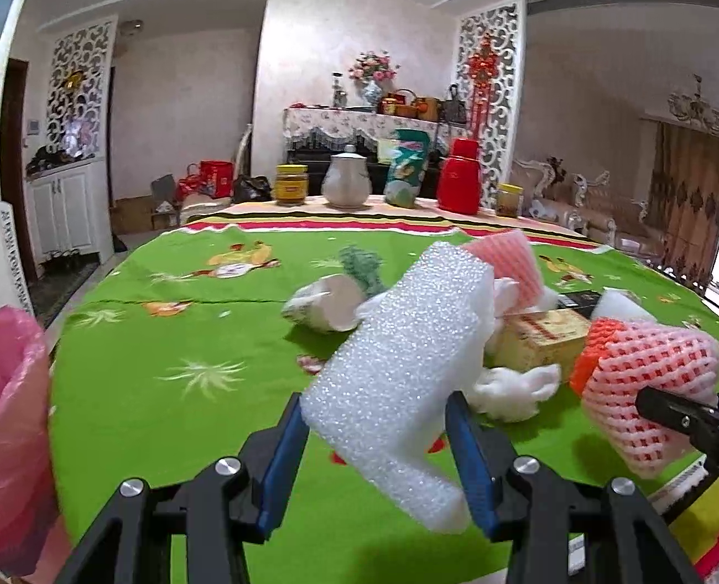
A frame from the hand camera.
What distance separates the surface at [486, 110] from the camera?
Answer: 2.428 m
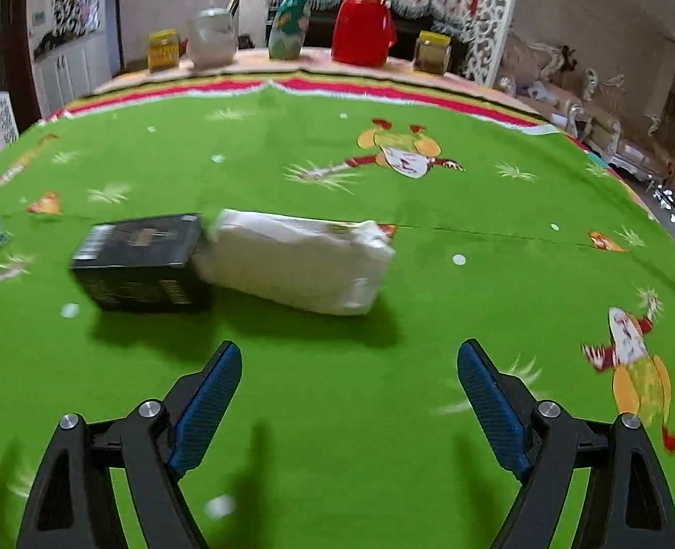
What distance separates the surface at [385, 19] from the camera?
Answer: 0.541 m
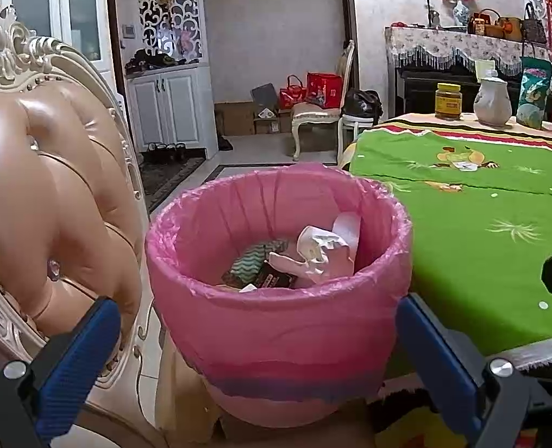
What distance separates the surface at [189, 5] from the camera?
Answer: 2.853 m
